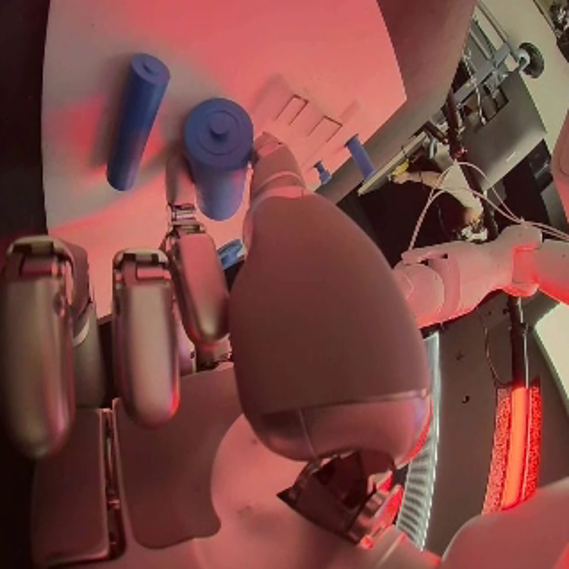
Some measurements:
> Estimate the camera's range to the little rod at (136, 122). Say it as you would aloud.
Six centimetres
> Estimate the camera's range to pixel (161, 29). Say it as you would aloud.
Five centimetres
> Estimate the camera's range to pixel (150, 198). Say it as you would aloud.
Thirteen centimetres
> Estimate the camera's range to pixel (264, 49). Say it as you would aloud.
Nine centimetres
> Estimate the camera's range to pixel (311, 52). Say it as you would aloud.
Eleven centimetres
> Estimate the camera's range to pixel (428, 56). Say it as you would aloud.
Twenty-one centimetres
> Distance from the little rod at (136, 122) to pixel (311, 52)? Say it as you would aloud.
Ten centimetres
> How much distance separates the camera from pixel (184, 95)? Say it as you would aloud.
Eight centimetres
